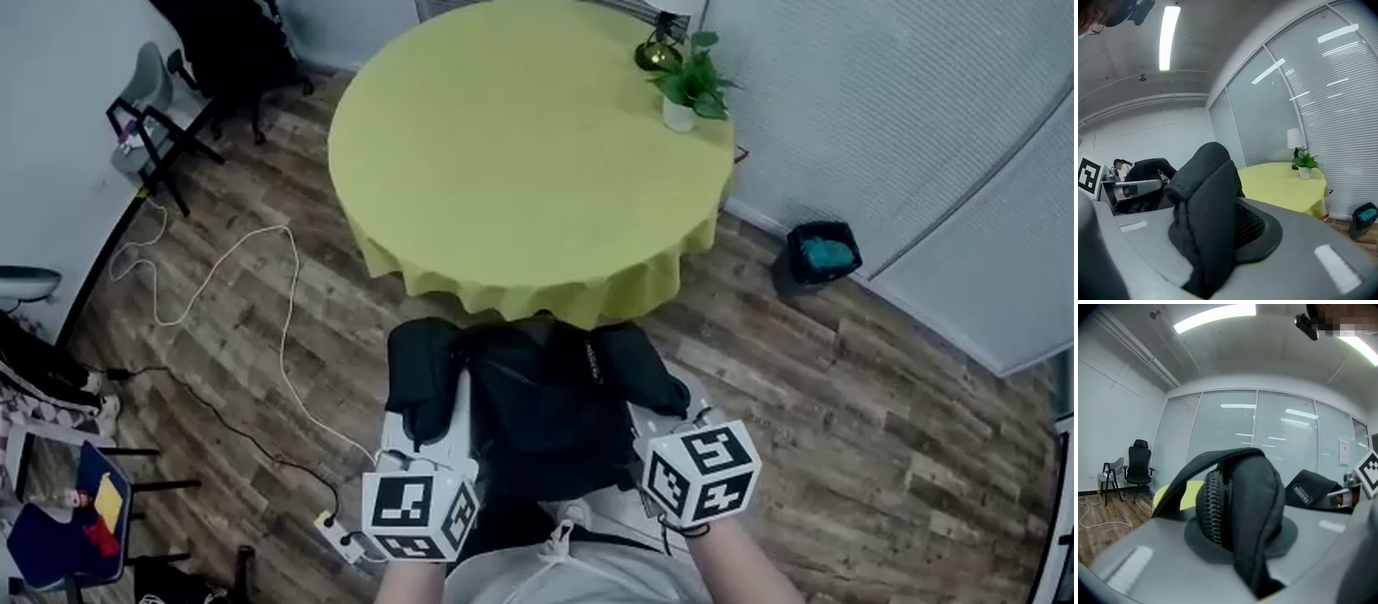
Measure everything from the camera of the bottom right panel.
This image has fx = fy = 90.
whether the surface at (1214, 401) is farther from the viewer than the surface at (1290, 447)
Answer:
Yep
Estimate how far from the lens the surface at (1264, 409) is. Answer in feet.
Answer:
4.4
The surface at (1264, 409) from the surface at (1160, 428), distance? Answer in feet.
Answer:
7.7
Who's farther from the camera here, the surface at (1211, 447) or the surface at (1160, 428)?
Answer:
surface at (1160, 428)
